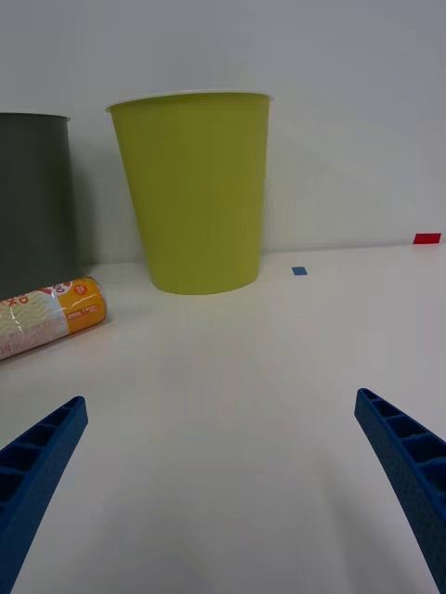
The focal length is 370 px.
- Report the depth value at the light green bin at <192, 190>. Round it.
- 0.41 m
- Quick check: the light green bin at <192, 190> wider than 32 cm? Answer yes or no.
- no
